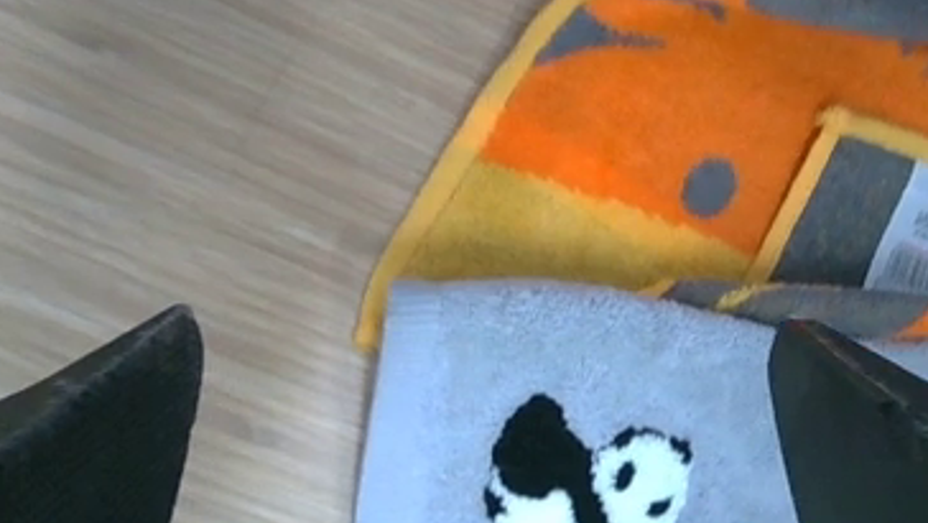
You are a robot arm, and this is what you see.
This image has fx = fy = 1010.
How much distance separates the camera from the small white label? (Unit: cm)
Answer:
33 centimeters.
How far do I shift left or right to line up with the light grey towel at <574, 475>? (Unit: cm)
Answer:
2 centimeters right.
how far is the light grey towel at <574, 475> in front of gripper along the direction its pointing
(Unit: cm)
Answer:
5 centimeters.
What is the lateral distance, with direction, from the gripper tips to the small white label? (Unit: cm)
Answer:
14 centimeters right.
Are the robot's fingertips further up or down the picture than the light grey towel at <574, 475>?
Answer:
Up.
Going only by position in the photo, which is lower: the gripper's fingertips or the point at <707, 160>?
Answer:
The gripper's fingertips.
